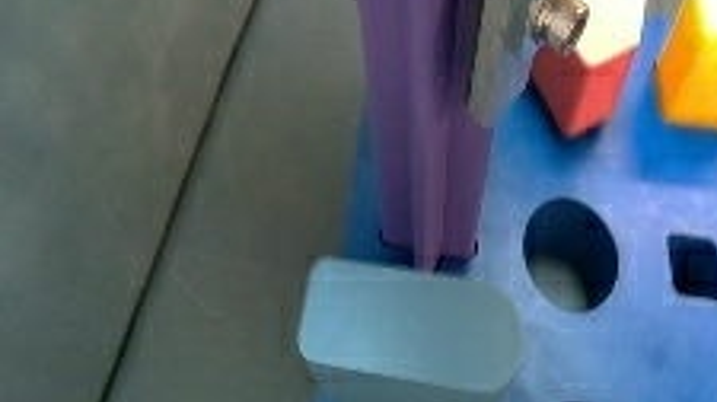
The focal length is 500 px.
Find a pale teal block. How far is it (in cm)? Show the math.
Location: (409, 355)
Endpoints: (301, 345), (507, 387)
Apparent size = sqrt((507 - 301)^2 + (387 - 345)^2) = 210 px
Physical size: about 4.9 cm
Distance = focal length * physical size / apparent size = 500 * 4.9 / 210 = 11.7 cm
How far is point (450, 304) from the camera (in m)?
0.122
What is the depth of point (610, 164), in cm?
25.2
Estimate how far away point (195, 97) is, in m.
0.328
